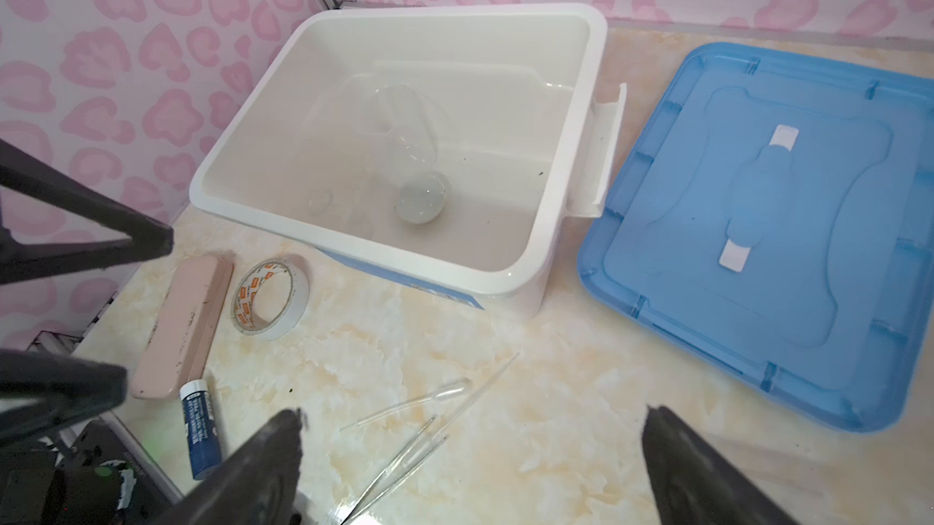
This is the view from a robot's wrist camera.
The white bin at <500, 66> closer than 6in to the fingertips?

nope

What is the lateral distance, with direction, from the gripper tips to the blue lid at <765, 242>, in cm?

right 27cm

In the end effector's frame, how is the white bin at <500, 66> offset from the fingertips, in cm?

right 3cm, up 5cm, forward 32cm

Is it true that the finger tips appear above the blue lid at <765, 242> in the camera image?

nope

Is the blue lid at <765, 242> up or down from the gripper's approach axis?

down

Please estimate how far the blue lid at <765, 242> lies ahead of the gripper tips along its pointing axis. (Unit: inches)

9in

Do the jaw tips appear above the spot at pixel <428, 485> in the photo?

yep

